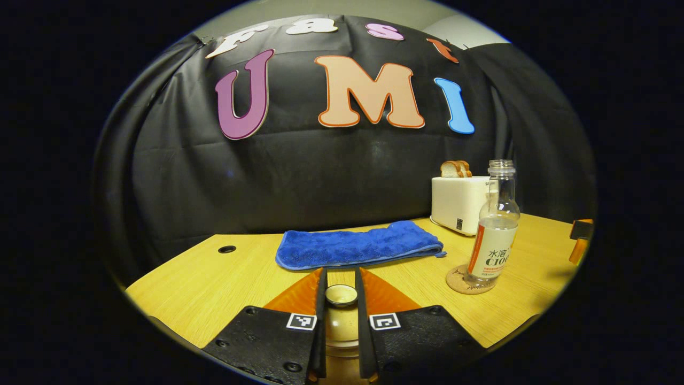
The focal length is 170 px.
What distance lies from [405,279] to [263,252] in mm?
324

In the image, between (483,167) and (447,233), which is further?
(483,167)

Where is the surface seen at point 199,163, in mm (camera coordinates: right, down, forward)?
(-471, -127, 410)

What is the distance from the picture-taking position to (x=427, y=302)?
15.8 cm

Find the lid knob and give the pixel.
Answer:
(341, 295)

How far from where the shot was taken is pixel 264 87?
0.32m

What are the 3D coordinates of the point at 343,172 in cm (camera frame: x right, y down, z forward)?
(0.6, -7.8, 48.1)

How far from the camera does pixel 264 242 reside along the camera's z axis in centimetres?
43.7

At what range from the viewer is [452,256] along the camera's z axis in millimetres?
259

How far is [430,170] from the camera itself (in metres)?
0.51

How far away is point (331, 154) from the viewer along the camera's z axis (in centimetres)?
46.5

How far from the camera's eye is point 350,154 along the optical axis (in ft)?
1.54

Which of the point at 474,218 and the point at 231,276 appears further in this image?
the point at 474,218

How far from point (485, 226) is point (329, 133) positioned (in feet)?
1.44

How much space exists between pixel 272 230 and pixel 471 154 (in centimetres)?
76.5

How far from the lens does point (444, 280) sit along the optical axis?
0.20m

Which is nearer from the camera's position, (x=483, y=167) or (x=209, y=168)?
(x=209, y=168)

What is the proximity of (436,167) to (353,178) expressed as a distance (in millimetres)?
290
